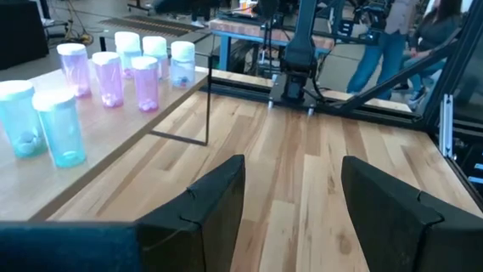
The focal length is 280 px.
Your fingertips get to the white cap seen at x=183, y=54 if you move the hand 14.4 cm to the left, 0.9 cm up and 31.8 cm forward.
